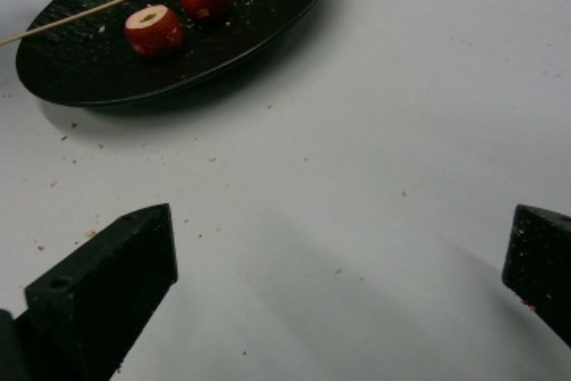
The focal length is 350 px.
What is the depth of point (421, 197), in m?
0.126
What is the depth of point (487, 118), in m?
0.141
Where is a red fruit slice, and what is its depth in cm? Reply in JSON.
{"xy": [154, 30], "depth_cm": 18.6}
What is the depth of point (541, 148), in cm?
12.8
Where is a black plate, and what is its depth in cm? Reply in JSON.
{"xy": [81, 70], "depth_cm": 20.2}
